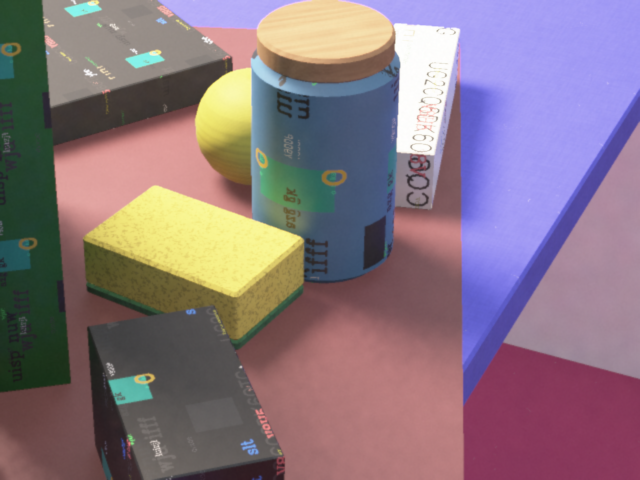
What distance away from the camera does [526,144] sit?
1.184 metres

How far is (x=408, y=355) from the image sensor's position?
0.989 meters

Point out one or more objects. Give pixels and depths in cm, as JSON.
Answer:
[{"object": "sponge", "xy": [194, 262], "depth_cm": 99.4}, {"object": "jar", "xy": [327, 133], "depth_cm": 98.5}]

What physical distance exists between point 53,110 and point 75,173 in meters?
0.046

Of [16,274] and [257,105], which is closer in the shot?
[16,274]

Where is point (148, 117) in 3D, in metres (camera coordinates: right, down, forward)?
(-0.113, -0.081, 1.203)

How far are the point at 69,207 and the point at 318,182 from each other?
0.187 metres

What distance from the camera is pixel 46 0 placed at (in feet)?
4.218

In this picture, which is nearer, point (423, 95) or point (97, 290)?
point (97, 290)

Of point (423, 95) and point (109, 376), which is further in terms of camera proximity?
point (423, 95)

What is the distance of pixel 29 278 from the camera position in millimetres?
921

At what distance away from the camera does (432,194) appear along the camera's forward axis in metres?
1.109

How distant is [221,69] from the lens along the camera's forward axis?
1219 millimetres

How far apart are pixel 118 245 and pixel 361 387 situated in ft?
0.520

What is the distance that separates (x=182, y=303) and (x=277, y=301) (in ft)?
0.177

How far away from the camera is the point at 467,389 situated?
99.7 centimetres

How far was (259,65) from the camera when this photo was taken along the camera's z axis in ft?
3.264

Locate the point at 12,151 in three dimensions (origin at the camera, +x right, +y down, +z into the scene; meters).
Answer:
(-0.148, -0.043, 0.880)
